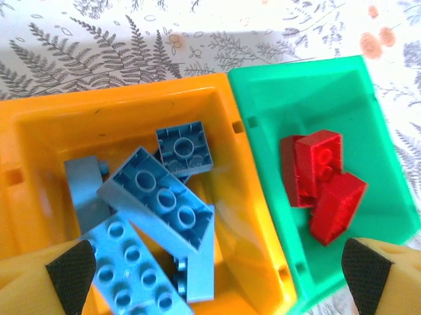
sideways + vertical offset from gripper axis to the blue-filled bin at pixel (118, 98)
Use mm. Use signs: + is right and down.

[-50, -42]

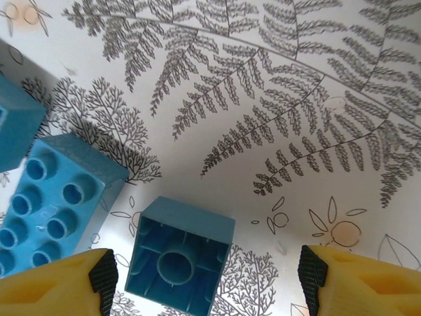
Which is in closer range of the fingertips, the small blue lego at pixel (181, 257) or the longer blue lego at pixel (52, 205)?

small blue lego

